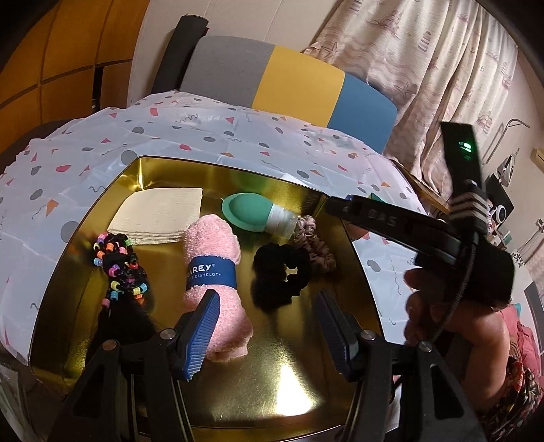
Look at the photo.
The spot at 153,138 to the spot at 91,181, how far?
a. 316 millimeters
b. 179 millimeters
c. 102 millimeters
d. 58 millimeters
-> b.
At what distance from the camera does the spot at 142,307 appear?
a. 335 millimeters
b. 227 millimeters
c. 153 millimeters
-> c.
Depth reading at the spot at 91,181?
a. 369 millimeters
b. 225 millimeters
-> b.
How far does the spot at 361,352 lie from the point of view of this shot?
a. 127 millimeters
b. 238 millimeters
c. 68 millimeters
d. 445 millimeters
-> c.
